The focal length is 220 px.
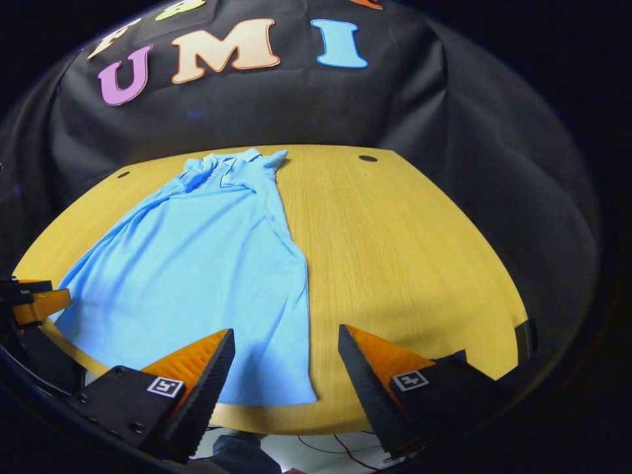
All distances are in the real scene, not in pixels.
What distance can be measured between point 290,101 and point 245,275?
24.31 inches

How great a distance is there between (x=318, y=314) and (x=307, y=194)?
237mm

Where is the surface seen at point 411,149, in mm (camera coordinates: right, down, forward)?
(381, -375, 686)

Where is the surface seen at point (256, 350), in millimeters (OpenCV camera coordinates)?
(-45, 107, 145)

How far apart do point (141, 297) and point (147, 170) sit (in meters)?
0.56

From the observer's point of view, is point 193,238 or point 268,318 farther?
point 193,238

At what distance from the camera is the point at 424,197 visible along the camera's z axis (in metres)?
0.38

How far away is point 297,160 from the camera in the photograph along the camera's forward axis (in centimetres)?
50.2

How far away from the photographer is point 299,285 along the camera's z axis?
0.20 metres

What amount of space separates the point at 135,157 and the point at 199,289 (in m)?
0.75

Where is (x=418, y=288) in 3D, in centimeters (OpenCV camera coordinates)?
(11.5, 6.2, 20.7)

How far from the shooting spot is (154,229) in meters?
0.25

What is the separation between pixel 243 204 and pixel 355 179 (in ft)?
0.78

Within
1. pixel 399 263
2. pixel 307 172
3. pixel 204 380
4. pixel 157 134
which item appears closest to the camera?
pixel 204 380

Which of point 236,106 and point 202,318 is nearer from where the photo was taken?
point 202,318

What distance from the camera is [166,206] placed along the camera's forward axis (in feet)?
1.01

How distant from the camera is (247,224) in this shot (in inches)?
10.87

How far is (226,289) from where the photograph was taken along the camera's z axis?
19.1 centimetres

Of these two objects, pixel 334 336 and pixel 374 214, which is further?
pixel 374 214

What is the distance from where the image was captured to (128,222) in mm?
259

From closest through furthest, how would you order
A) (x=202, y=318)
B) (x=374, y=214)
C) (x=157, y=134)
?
(x=202, y=318) < (x=374, y=214) < (x=157, y=134)

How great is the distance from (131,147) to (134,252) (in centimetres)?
62.3

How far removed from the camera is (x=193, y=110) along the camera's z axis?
18.74 inches
